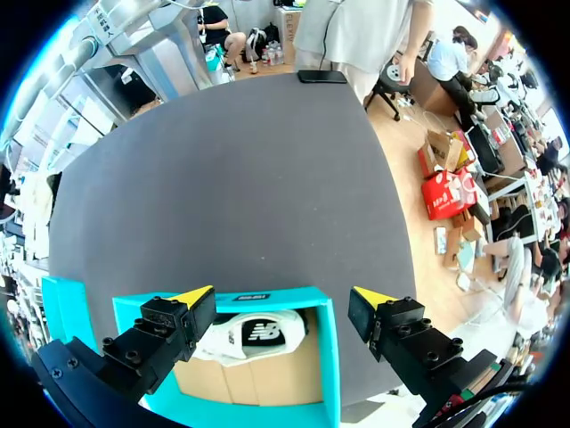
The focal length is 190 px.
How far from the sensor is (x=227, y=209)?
1.279 feet

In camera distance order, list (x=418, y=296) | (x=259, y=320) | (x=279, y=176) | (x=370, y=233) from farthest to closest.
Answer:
(x=418, y=296) → (x=279, y=176) → (x=370, y=233) → (x=259, y=320)

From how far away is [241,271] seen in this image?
357 mm

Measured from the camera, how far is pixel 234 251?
1.207 feet

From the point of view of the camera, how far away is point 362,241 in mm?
364

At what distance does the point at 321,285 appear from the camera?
0.345 meters

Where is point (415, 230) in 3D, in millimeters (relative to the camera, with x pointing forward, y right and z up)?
(1122, 954, -89)

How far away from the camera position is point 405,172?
4.039 feet

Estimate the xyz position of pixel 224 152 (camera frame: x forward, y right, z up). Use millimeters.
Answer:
(428, -144, 162)

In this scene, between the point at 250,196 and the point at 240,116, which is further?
the point at 240,116

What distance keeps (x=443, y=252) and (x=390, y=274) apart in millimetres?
1218

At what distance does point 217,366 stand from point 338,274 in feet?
1.090

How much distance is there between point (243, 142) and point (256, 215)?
192 millimetres

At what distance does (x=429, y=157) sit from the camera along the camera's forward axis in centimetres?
106.6

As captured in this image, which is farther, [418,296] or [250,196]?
[418,296]

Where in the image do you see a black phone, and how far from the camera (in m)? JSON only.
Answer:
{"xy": [321, 76], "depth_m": 0.486}

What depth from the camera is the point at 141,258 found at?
0.368 m

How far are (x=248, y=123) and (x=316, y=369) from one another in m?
0.607
